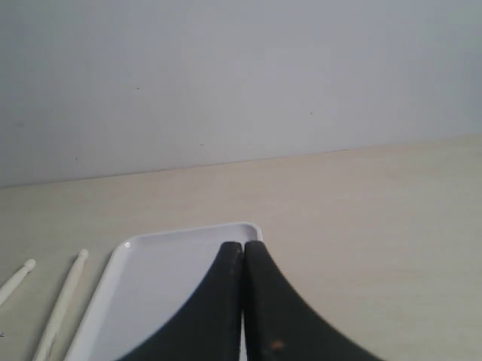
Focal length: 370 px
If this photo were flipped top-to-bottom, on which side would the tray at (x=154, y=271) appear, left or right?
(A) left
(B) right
(A)

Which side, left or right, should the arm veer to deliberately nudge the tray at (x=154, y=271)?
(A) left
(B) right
(A)

